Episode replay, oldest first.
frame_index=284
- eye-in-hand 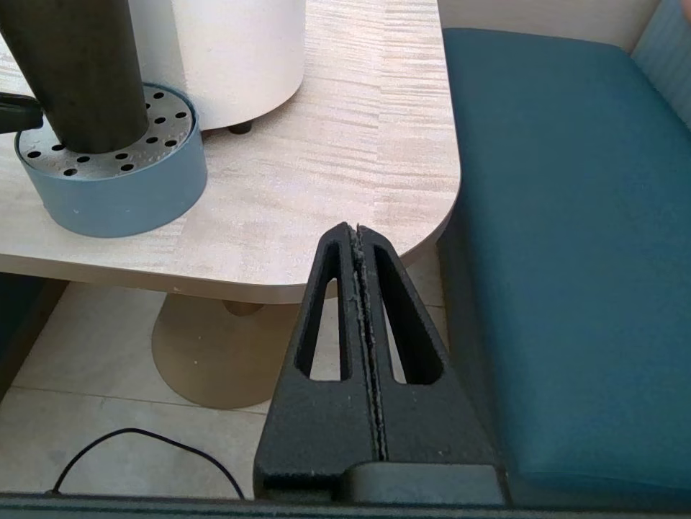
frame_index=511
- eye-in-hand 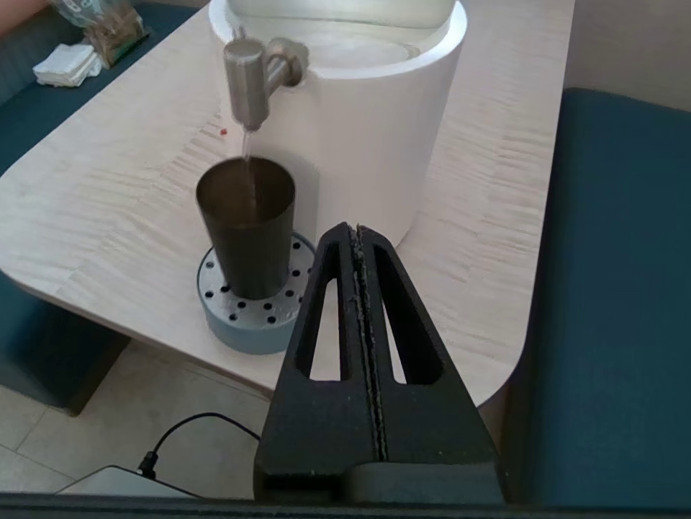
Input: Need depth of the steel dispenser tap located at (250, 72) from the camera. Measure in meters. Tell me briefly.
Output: Maybe 0.28 meters.
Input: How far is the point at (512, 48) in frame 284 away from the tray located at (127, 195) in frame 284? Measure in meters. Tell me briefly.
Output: Straight line: 1.23 meters.
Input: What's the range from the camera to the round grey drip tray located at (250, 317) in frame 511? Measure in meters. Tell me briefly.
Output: Around 0.41 meters.
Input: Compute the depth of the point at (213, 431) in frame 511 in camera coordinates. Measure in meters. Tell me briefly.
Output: Roughly 1.12 meters.
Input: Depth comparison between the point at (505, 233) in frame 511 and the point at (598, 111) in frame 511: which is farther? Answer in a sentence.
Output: The point at (598, 111) in frame 511 is the farther one.
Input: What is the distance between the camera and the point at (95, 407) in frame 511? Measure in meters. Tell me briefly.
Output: 1.14 meters.
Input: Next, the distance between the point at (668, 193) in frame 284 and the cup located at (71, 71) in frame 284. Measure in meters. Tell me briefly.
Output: ~0.99 meters
